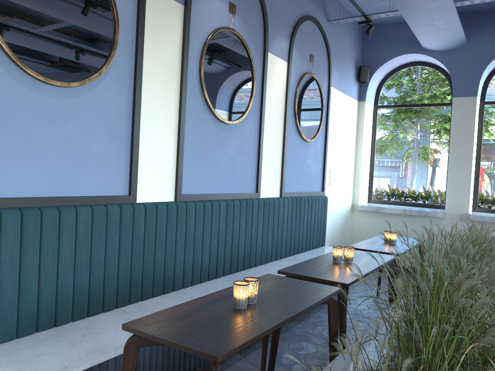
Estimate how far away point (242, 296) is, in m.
2.034
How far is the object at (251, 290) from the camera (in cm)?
215.8
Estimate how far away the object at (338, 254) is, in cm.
331.3
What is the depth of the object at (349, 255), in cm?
334.0
